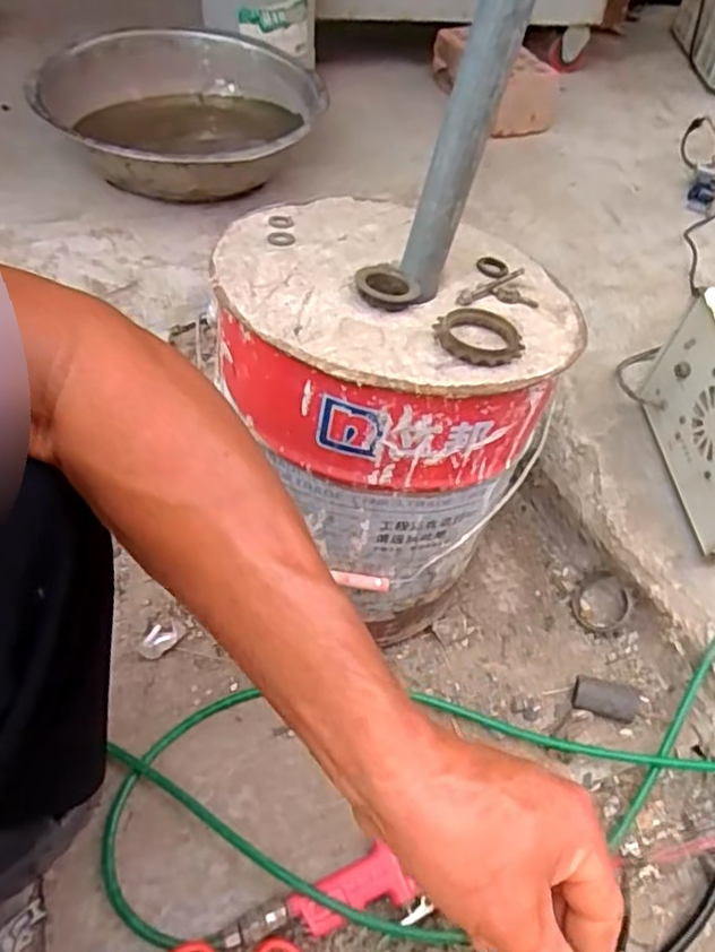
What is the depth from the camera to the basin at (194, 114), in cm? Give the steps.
Edge pixels: (26, 99), (326, 99)
Real span parallel to the image plane ≈ 40.5 cm
Apparent span = 326 - 26 = 300 px
Focal length ≈ 700 px
Depth = focal length * real span / apparent span = 700 * 40.5 / 300 = 94.5 cm
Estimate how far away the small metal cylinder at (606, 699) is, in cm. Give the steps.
Edge pixels: (572, 691), (640, 708)
Real span parallel to the image plane ≈ 6.7 cm
Apparent span = sqrt((640 - 572)^2 + (708 - 691)^2) = 70 px
Depth = focal length * real span / apparent span = 700 * 6.7 / 70 = 67.0 cm
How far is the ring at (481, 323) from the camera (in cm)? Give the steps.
Edge pixels: (437, 321), (521, 354)
Real span parallel to the image plane ≈ 6.4 cm
Apparent span = sqrt((521 - 437)^2 + (354 - 321)^2) = 90 px
Depth = focal length * real span / apparent span = 700 * 6.4 / 90 = 49.8 cm
